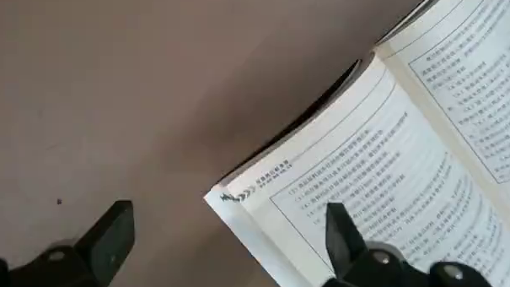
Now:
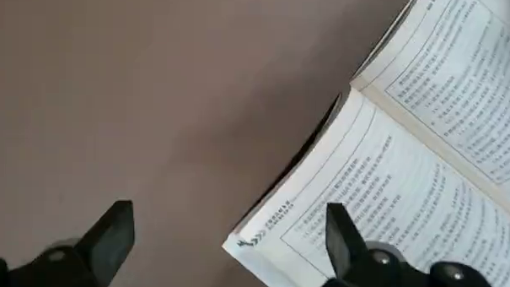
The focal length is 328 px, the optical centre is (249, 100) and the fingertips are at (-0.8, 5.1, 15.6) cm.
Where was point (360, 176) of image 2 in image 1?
[369, 148]
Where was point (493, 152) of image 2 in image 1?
[504, 149]
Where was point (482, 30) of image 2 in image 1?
out of view
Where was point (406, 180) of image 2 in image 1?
[413, 161]
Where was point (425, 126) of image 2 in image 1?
[441, 110]
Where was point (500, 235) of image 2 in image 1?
[490, 233]
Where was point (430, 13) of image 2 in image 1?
out of view
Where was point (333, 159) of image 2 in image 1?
[343, 125]
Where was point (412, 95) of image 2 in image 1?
[437, 75]
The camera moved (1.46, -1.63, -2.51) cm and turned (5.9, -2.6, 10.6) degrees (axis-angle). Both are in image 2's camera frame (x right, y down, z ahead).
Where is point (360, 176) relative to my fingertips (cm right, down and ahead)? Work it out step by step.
In image 1: (369, 148)
Lens distortion: small
Corrected for the turn = (369, 148) rotated by (-5.9, 2.6, -10.6) degrees = (399, 159)
Parallax in x = 399 - 360 = 39 px
Pixels from centre = 399 - 249 = 150 px
Depth = (focal length * move right - pixels from centre * move ahead) / parallax = (328 * 1.46 - 150 * (-2.51)) / 39 = (478.88 - (-376.5)) / 39 = 855.38 / 39 = 21.9 cm
Right of the camera = (x - centre x) * depth / focal length = (360 - 249) * 21.9 / 328 = 7.4 cm
Down from the camera = (y - centre y) * depth / focal length = (176 - 100) * 21.9 / 328 = 5.1 cm
From the fingertips = (right, down, depth) - fingertips = (7.4, 5.1, 21.9) - (-0.8, 5.1, 15.6) = (8.2, 0.0, 6.3) cm
Between the fingers? no
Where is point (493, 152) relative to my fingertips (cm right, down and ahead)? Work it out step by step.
In image 1: (504, 149)
Lens distortion: small
Corrected for the turn = (504, 149) rotated by (-5.9, 2.6, -10.6) degrees = (541, 134)
Parallax in x = 541 - 493 = 48 px
Pixels from centre = 541 - 249 = 292 px
Depth = (focal length * move right - pixels from centre * move ahead) / parallax = (328 * 1.46 - 292 * (-2.51)) / 48 = (478.88 - (-732.92)) / 48 = 1211.8 / 48 = 25.2 cm
Right of the camera: about 19.0 cm
Down from the camera: about 4.0 cm
From the fingertips = (right, down, depth) - fingertips = (19.0, 4.0, 25.2) - (-0.8, 5.1, 15.6) = (19.8, -1.1, 9.6) cm
Between the fingers? no
